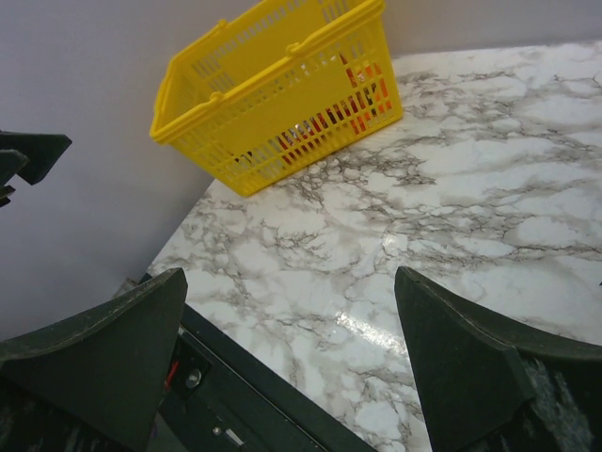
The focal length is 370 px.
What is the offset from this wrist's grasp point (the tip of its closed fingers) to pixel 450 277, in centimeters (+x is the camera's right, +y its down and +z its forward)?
(20.3, 4.7, 34.5)

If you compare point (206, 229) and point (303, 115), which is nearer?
point (303, 115)

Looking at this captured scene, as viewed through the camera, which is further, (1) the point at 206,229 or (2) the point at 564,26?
(1) the point at 206,229

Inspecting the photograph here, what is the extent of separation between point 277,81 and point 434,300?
571 mm

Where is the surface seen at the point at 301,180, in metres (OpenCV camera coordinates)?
(-0.004, -0.098, 0.761)

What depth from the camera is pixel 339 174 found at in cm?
71.5

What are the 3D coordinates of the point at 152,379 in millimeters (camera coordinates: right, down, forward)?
(-48, 48, 117)

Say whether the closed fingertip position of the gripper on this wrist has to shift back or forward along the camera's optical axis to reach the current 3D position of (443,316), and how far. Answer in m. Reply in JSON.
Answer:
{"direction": "back", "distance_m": 0.051}

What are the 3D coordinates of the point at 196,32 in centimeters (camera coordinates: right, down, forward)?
(-25.2, -45.7, 85.7)

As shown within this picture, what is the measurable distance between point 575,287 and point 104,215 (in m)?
0.846

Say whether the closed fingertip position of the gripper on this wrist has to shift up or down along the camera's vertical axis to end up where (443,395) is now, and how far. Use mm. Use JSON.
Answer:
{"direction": "down", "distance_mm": 26}

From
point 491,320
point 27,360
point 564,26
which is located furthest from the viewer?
point 564,26

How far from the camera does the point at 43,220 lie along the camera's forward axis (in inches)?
28.58

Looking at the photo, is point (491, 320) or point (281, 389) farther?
point (281, 389)

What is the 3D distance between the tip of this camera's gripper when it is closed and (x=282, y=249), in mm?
530

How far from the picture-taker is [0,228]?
680 millimetres

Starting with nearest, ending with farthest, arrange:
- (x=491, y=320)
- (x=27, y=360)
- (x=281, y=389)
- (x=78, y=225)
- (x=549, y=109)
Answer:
(x=27, y=360) < (x=491, y=320) < (x=281, y=389) < (x=549, y=109) < (x=78, y=225)

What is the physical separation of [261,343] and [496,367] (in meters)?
0.549

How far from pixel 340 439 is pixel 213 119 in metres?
0.523

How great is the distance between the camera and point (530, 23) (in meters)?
0.637

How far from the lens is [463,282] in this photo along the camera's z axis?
1.583ft

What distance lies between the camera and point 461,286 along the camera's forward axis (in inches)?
18.93

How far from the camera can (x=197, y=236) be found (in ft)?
2.737

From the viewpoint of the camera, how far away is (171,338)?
0.135 metres

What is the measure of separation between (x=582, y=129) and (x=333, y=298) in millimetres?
431

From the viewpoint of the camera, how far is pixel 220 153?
70.1 cm

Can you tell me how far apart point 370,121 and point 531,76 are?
0.278 m
